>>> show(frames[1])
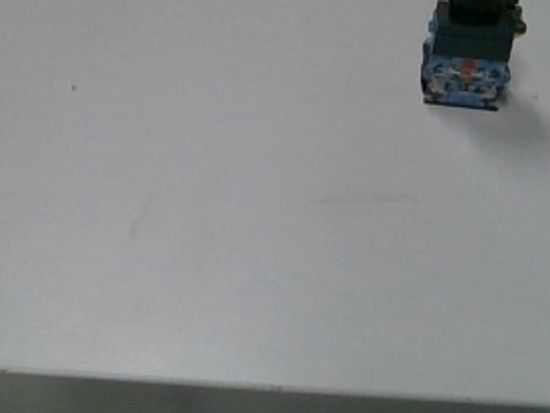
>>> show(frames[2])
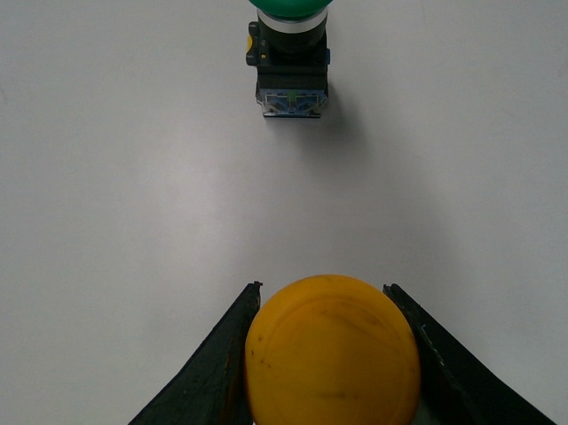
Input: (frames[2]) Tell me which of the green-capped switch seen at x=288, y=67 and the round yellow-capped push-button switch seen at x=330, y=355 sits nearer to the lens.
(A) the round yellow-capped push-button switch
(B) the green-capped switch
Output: (A) the round yellow-capped push-button switch
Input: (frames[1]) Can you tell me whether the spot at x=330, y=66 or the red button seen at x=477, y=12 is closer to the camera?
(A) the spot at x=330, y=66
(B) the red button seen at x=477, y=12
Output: (B) the red button seen at x=477, y=12
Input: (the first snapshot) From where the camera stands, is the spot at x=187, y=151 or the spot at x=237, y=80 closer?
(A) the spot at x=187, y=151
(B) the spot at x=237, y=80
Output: (A) the spot at x=187, y=151
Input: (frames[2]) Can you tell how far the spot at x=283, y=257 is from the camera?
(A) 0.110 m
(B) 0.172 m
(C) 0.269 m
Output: (B) 0.172 m
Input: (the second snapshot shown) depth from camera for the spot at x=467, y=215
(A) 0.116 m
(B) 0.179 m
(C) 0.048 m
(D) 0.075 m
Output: (B) 0.179 m
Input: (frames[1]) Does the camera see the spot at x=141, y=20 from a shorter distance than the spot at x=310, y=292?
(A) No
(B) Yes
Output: (A) No
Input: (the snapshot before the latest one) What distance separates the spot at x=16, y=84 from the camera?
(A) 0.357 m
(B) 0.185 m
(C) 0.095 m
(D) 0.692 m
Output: (A) 0.357 m
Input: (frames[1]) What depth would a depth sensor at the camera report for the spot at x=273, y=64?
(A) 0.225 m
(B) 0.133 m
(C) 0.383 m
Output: (C) 0.383 m
